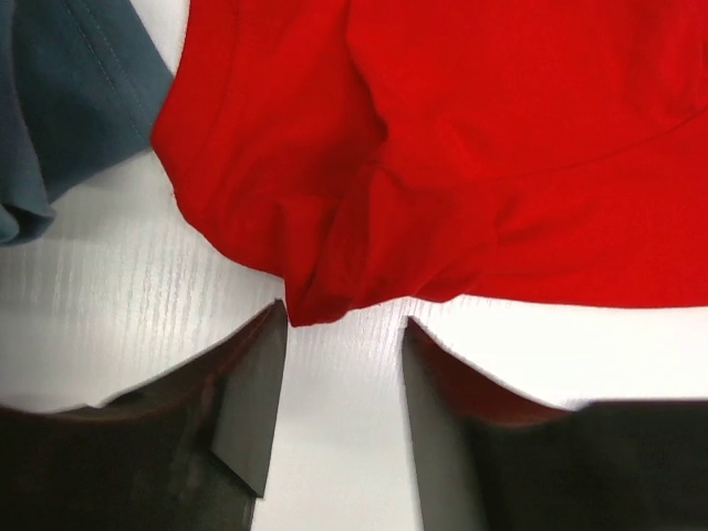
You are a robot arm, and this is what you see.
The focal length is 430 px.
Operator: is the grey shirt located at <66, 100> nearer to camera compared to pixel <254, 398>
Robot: No.
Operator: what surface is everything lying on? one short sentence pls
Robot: Everything is lying on a white surface with a faint grain pattern.
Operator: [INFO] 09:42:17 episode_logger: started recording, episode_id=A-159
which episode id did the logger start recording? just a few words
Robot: Episode A-159
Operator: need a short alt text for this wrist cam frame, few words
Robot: Gripper jaws near red and blue-grey fabric
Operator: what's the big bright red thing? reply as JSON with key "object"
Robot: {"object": "red cloth garment"}
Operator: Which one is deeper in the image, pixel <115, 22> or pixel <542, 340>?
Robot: pixel <542, 340>
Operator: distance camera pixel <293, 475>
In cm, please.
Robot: 21.5
